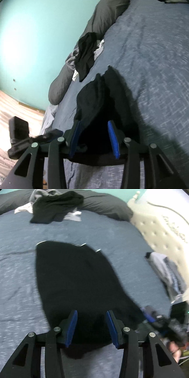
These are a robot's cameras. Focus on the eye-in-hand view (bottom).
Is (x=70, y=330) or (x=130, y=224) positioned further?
(x=130, y=224)

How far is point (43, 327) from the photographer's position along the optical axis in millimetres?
161

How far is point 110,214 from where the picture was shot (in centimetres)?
69.0

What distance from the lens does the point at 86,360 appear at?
15.2 cm

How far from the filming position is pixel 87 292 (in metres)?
0.187

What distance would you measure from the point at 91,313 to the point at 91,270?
0.329 feet

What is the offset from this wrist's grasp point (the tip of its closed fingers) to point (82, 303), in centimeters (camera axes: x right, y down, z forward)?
(-1.7, -0.5, 4.4)

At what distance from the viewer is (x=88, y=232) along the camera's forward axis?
1.356 feet

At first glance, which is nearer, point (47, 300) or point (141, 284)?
point (47, 300)

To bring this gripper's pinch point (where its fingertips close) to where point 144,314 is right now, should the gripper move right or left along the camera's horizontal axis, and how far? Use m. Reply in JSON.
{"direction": "right", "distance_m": 0.132}

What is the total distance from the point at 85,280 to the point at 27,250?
220 mm

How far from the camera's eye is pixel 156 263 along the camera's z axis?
0.466 meters

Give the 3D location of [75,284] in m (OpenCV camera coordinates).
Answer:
(-0.040, 0.001, 0.187)

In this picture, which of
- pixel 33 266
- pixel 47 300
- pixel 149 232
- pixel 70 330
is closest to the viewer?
pixel 70 330

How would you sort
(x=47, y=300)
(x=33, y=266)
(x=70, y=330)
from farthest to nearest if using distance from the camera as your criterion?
(x=33, y=266)
(x=47, y=300)
(x=70, y=330)

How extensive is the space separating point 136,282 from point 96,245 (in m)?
0.235

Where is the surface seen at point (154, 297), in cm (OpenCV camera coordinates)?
(28.2, 6.0, 35.9)

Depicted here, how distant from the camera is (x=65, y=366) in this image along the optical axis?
0.132 meters

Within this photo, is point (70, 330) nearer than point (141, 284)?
Yes

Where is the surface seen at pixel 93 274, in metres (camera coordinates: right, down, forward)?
(-0.002, -0.020, 0.212)

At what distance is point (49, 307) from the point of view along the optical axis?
15.3cm

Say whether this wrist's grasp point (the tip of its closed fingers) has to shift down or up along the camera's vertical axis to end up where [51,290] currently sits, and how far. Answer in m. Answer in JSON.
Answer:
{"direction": "up", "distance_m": 0.031}

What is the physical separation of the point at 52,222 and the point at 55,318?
452 mm

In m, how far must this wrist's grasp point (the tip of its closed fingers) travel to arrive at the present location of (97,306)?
0.052

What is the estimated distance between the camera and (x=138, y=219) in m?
0.763

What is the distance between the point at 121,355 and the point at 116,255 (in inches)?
15.48

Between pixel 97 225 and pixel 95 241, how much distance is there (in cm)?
21.8
